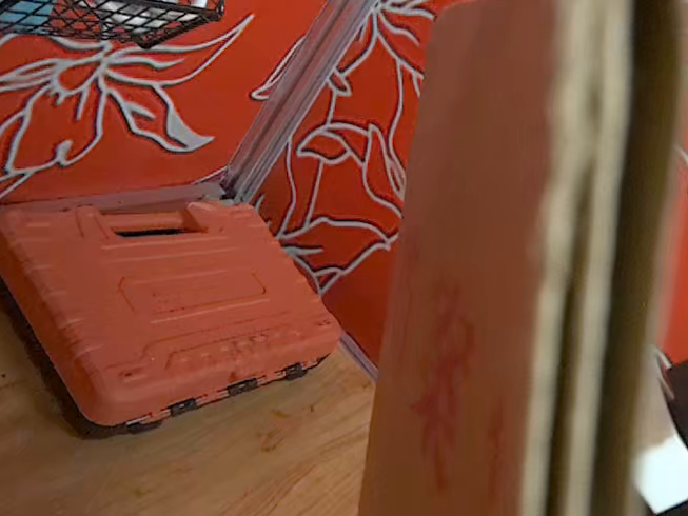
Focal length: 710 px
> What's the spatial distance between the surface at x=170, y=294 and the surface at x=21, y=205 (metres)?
The distance is about 0.194 metres.
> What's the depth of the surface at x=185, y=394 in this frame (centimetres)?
About 61.6 centimetres.
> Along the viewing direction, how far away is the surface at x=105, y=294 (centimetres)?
62.9 centimetres or so.
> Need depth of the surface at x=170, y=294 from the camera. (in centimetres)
Somewhere near 66.9 centimetres.
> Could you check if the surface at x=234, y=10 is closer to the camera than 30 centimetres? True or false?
false
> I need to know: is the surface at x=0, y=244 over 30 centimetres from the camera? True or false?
true
